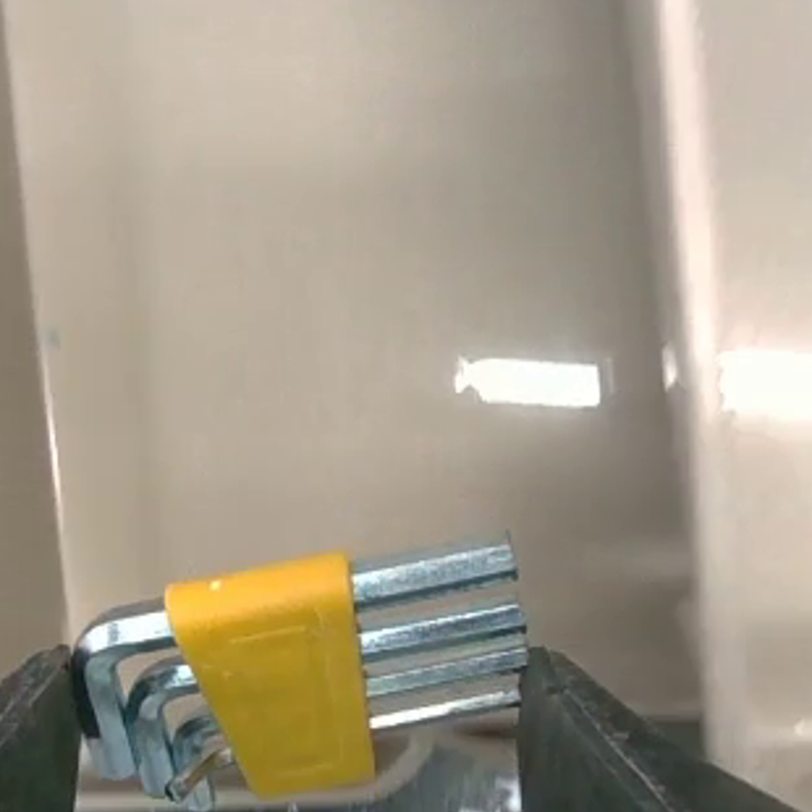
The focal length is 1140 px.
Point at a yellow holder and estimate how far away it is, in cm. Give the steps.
Location: (268, 616)
Endpoints: (202, 691), (360, 666)
Apparent size = sqrt((360 - 202)^2 + (691 - 666)^2) = 160 px
Real size ≈ 1.9 cm
Distance = focal length * real size / apparent size = 1140 * 1.9 / 160 = 13.5 cm
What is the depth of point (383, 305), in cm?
24.7
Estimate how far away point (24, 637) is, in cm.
21.4
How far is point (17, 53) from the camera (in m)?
0.231
